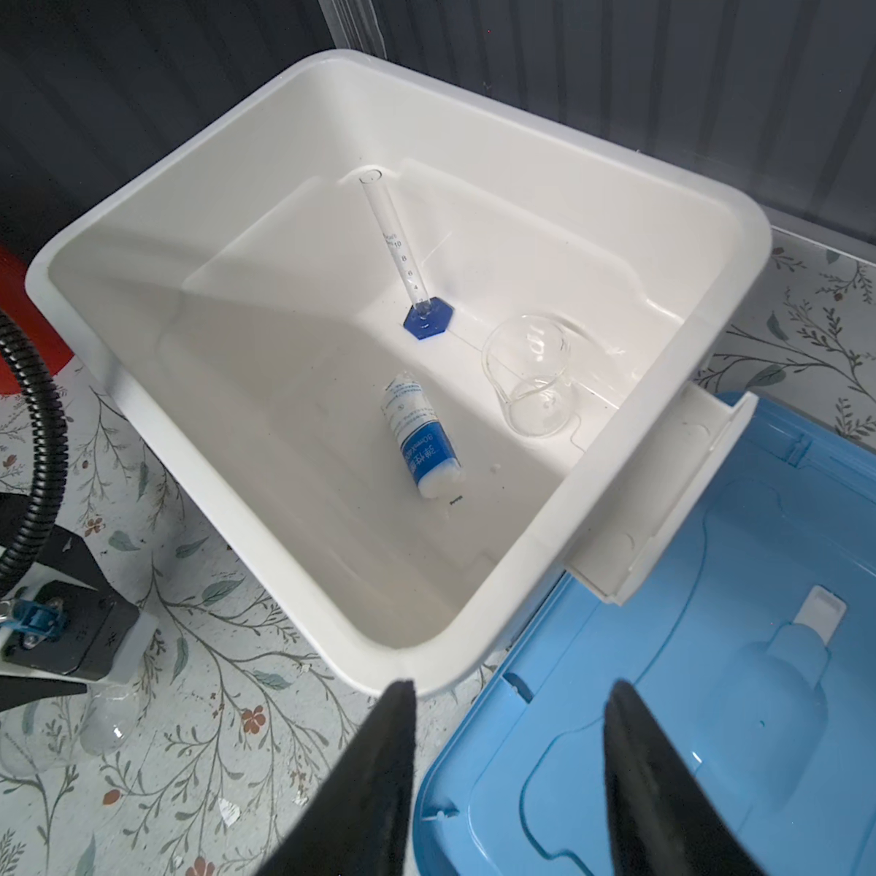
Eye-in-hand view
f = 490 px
(1) Compute the x-y correction (tool frame, no approach) needed to point the gripper at the white bin at (730, 250). Use centimetres.
Solution: 9.9 cm right, 5.6 cm up
(2) How far away from the viewer does the blue lid at (821, 684) sit, in centimetres?
Solution: 26.8 cm
(3) is the blue lid at (821, 684) left of the jaws
Answer yes or no.
Solution: No
(4) How much lateral travel brings the tool tip in line with the white blue-labelled bottle at (423, 436), in centimetres?
Solution: 5.7 cm left
(5) What depth does the camera see the white blue-labelled bottle at (423, 436) at, in centimetres?
Solution: 34.7 cm
